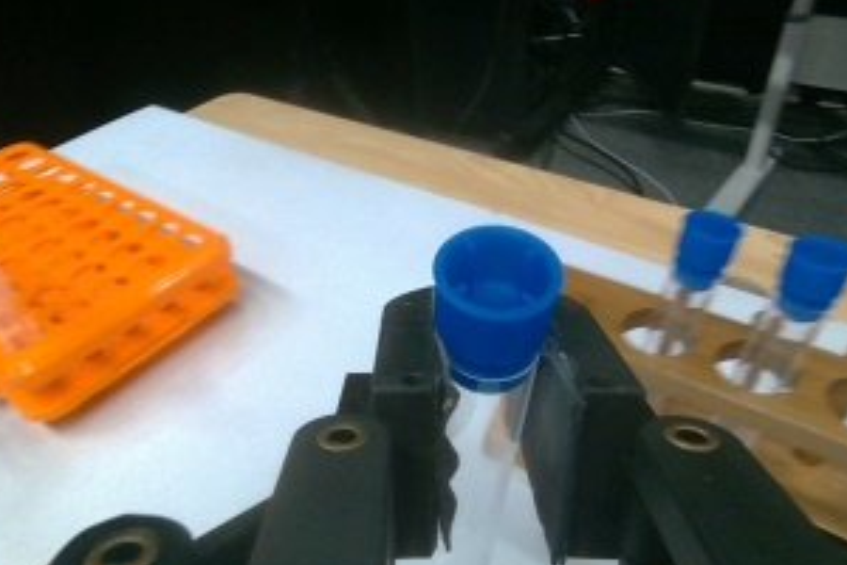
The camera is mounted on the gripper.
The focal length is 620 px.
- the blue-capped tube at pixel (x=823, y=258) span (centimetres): 5
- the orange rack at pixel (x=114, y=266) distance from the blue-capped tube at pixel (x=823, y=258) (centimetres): 31
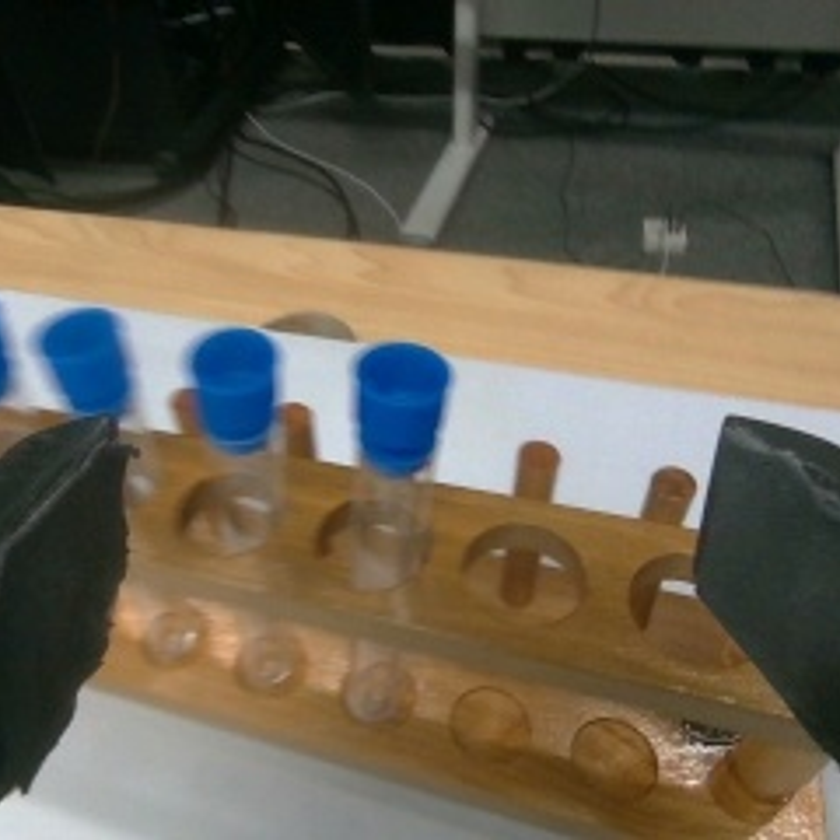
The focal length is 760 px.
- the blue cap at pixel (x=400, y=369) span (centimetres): 2
